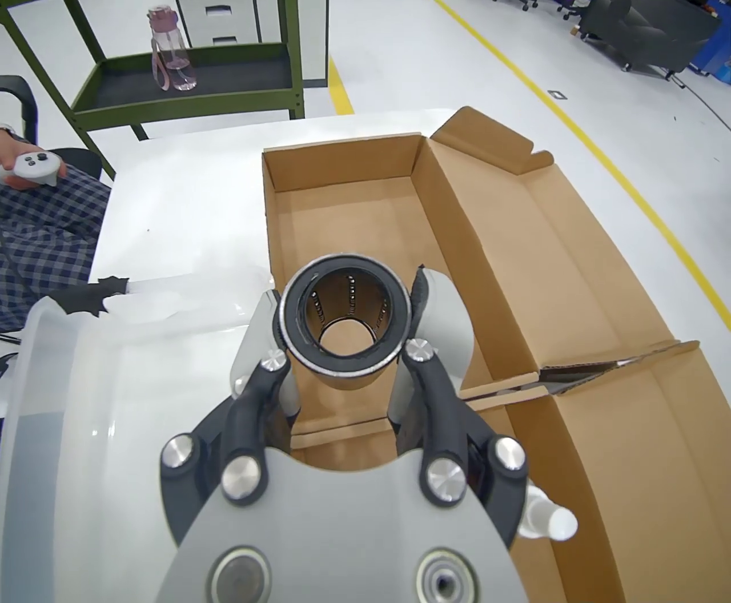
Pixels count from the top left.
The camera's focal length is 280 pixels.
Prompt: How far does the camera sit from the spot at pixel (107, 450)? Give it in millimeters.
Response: 245 millimeters

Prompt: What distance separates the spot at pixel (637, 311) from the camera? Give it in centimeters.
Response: 32.6 centimeters

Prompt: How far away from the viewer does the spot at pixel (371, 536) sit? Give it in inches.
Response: 1.9 inches

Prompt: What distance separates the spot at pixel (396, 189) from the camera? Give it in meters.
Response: 0.394 meters

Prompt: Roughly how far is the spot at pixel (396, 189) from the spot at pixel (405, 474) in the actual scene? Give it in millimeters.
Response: 388 millimeters

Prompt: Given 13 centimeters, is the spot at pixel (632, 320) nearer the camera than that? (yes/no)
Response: no

